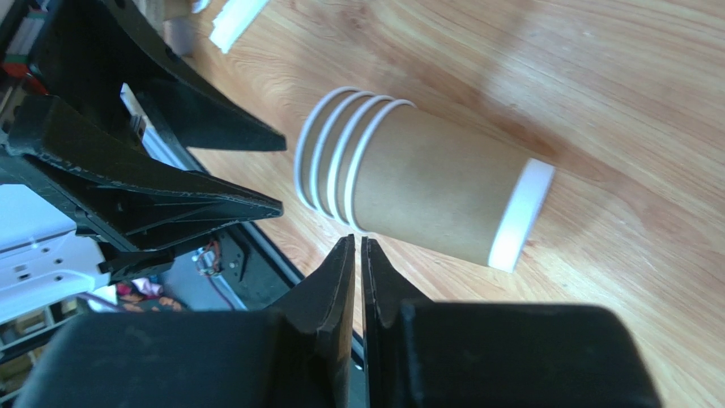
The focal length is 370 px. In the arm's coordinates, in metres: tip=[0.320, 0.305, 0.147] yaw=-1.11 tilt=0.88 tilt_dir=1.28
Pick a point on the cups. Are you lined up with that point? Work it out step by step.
Cups: pixel (425, 183)
Going straight down, the gripper lands at: (426, 210)
Error right in the image ≈ -0.002 m
Error up in the image ≈ 0.013 m
Image right, in the arm's axes = (cos(yaw), sin(yaw)) = (cos(-1.11), sin(-1.11)) = (0.445, -0.896)
Image up, in the arm's axes = (-sin(yaw), cos(yaw)) = (0.896, 0.445)
Move = error right * image right + error up * image up = -0.002 * (0.445, -0.896) + 0.013 * (0.896, 0.445) = (0.011, 0.008) m
Goal = tip + move = (0.320, 0.305) + (0.011, 0.008) = (0.331, 0.313) m
Length of the move = sqrt(0.011^2 + 0.008^2) = 0.014 m
Lined up (within 0.02 m)? 0.014 < 0.02, so yes
